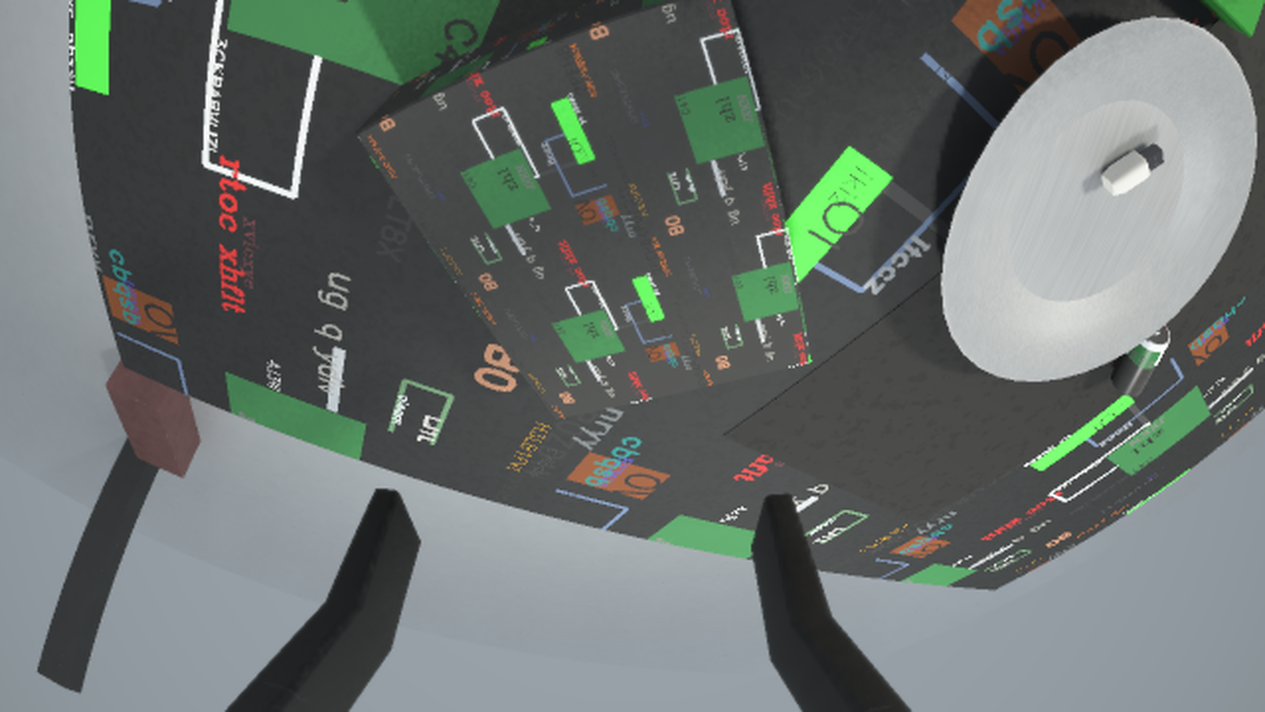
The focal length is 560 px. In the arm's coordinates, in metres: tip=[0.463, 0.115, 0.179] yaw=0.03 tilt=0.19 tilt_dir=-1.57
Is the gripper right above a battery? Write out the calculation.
Battery: pixel (1139, 364)
Spot straight below the gripper: (598, 260)
Error right in the picture ~ 0.323 m
Error up in the picture ~ -0.070 m
Picture right, in the arm's axes = (cos(yaw), sin(yaw)) = (cos(0.03), sin(0.03)) = (1.000, 0.030)
Picture up, in the arm's axes = (-sin(yaw), cos(yaw)) = (-0.030, 1.000)
Move = error right * picture right + error up * picture up = 0.323 * (1.000, 0.030) + (-0.070) * (-0.030, 1.000) = (0.325, -0.060) m
Goal = tip + move = (0.463, 0.115) + (0.325, -0.060) = (0.788, 0.055) m
Distance to move = sqrt(0.325**2 + (-0.060)**2) = 0.330 m
Lined up (within 0.02 m)? 0.330 >= 0.02, so no
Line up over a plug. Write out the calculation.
Plug: pixel (1131, 169)
Spot straight below the gripper: (598, 260)
Error right in the picture ~ 0.225 m
Error up in the picture ~ 0.046 m
Picture right, in the arm's axes = (cos(yaw), sin(yaw)) = (cos(0.03), sin(0.03)) = (1.000, 0.030)
Picture up, in the arm's axes = (-sin(yaw), cos(yaw)) = (-0.030, 1.000)
Move = error right * picture right + error up * picture up = 0.225 * (1.000, 0.030) + 0.046 * (-0.030, 1.000) = (0.224, 0.053) m
Goal = tip + move = (0.463, 0.115) + (0.224, 0.053) = (0.687, 0.168) m
Distance to move = sqrt(0.224**2 + 0.053**2) = 0.230 m
Already lined up (within 0.02 m)? 0.230 >= 0.02, so no
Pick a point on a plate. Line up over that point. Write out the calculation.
Plate: pixel (1056, 220)
Spot straight below the gripper: (598, 260)
Error right in the picture ~ 0.203 m
Error up in the picture ~ 0.008 m
Picture right, in the arm's axes = (cos(yaw), sin(yaw)) = (cos(0.03), sin(0.03)) = (1.000, 0.030)
Picture up, in the arm's axes = (-sin(yaw), cos(yaw)) = (-0.030, 1.000)
Move = error right * picture right + error up * picture up = 0.203 * (1.000, 0.030) + 0.008 * (-0.030, 1.000) = (0.203, 0.014) m
Goal = tip + move = (0.463, 0.115) + (0.203, 0.014) = (0.666, 0.129) m
Distance to move = sqrt(0.203**2 + 0.014**2) = 0.203 m
Already lined up (within 0.02 m)? 0.203 >= 0.02, so no
